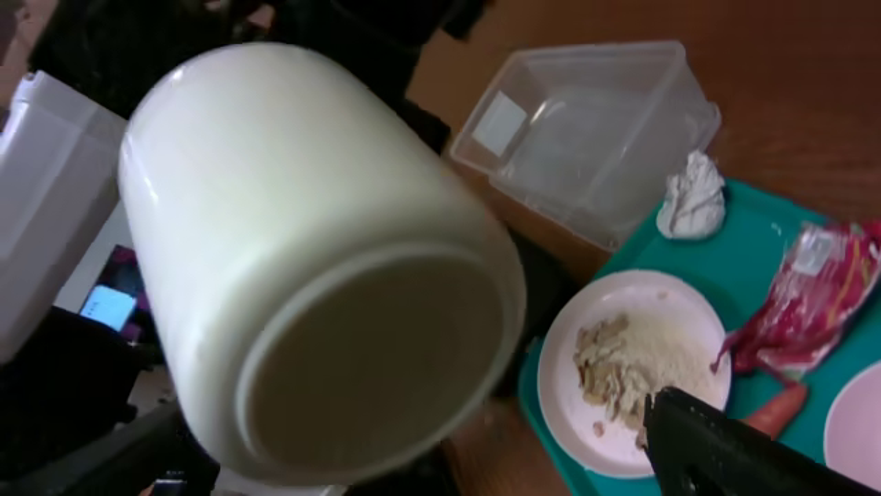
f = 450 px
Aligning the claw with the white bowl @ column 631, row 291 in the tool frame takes 19 cm right and 15 cm down.
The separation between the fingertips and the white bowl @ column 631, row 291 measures 40 cm.
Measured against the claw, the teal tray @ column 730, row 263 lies right.
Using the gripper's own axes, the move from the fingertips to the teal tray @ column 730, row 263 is 25 cm right, 10 cm down and 28 cm forward.
